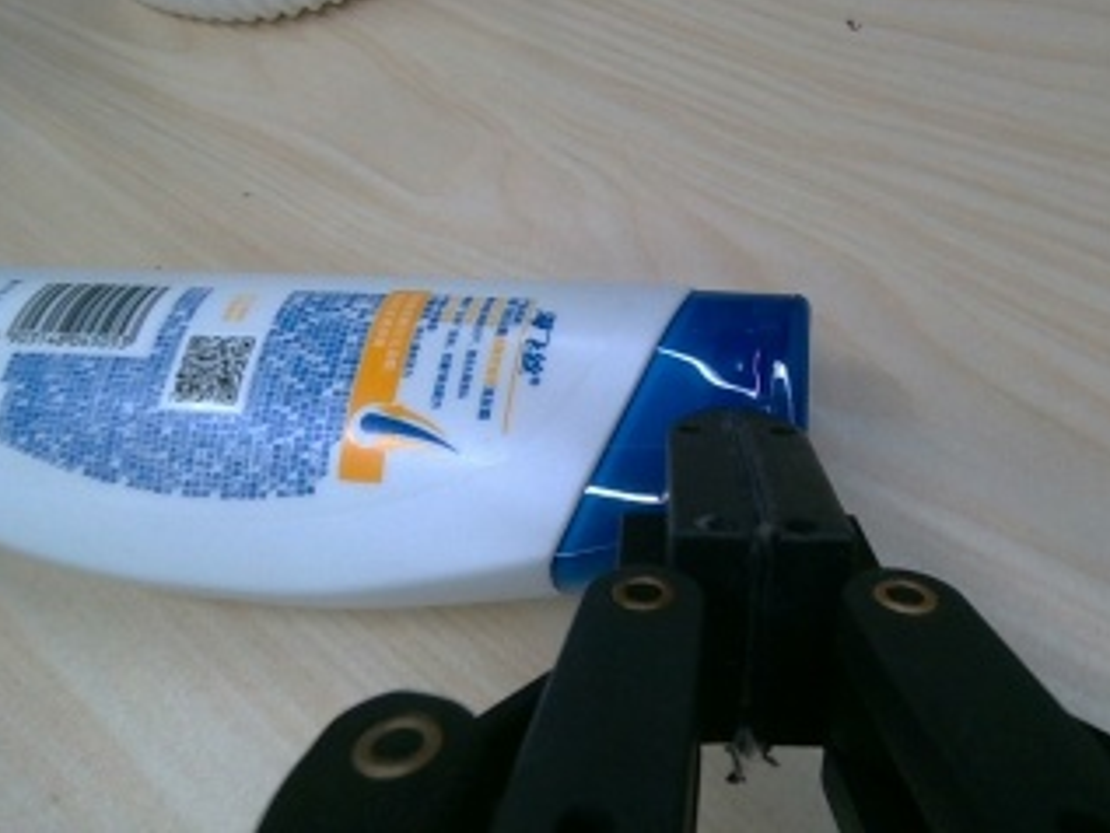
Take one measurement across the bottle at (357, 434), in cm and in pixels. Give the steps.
Real span ≈ 5.4 cm
Edge pixels: (353, 599), (362, 281)
Span in pixels = √((362 − 353)² + (599 − 281)²) = 318 px
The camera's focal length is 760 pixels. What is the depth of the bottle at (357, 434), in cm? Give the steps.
Distance = focal length × real span / span in pixels = 760 × 5.4 / 318 = 12.9 cm
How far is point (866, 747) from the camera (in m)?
0.068
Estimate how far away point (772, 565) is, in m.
0.075
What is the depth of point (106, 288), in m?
0.135
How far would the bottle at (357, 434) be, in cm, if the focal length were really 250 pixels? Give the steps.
Distance = focal length × real span / span in pixels = 250 × 5.4 / 318 = 4.2 cm
